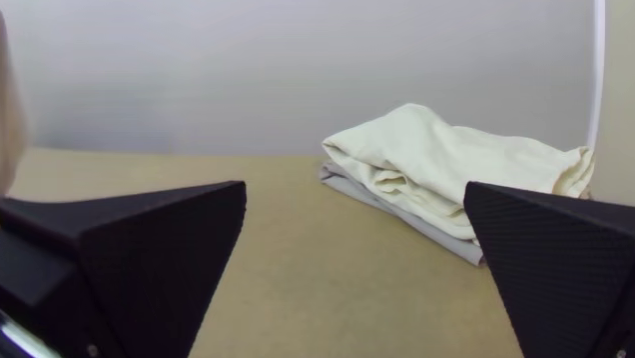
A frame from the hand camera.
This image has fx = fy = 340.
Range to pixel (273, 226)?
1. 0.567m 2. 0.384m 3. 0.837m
2
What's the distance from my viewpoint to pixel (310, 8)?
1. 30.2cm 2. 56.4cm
2
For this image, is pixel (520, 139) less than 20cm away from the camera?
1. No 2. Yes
1
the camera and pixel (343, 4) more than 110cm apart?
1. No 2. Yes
1
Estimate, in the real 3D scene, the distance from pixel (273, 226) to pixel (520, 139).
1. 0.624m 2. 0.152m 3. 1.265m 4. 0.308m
4
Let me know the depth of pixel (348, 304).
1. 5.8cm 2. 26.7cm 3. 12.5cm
2
